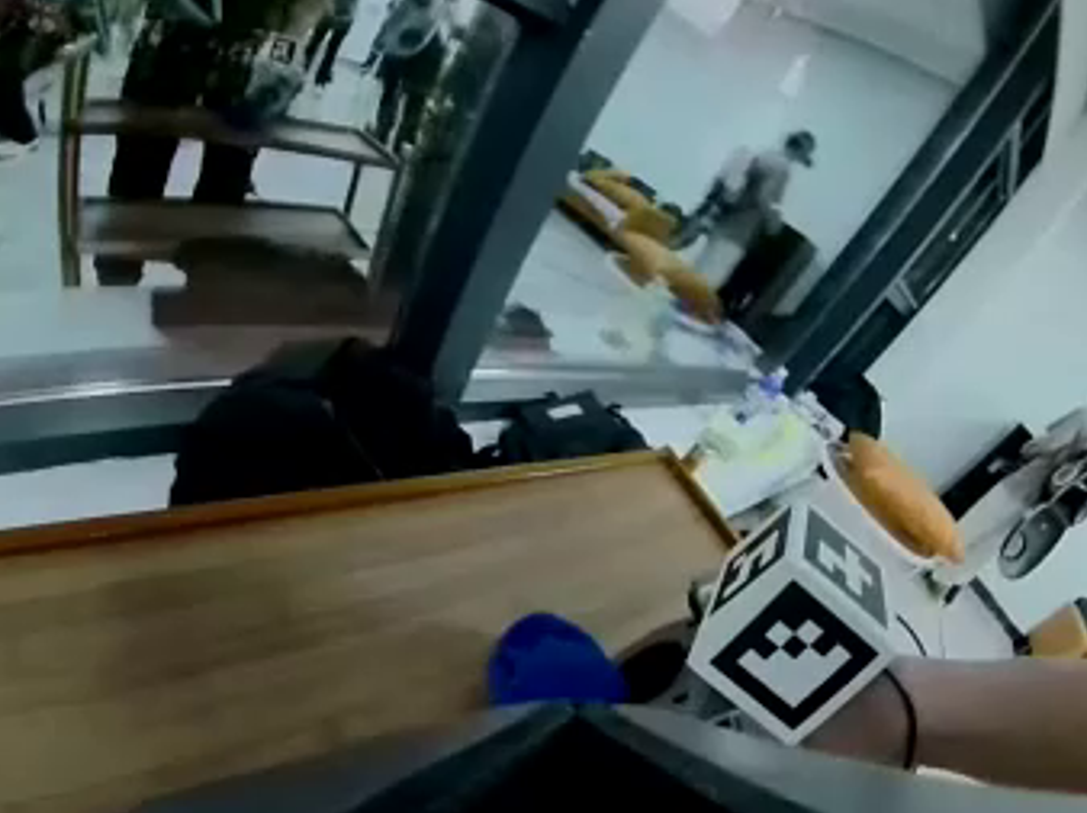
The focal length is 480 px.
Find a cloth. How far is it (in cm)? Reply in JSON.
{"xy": [554, 663], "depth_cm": 25.8}
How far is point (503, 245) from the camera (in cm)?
58.2
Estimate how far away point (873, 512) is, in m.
1.565
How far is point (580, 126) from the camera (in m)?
0.502
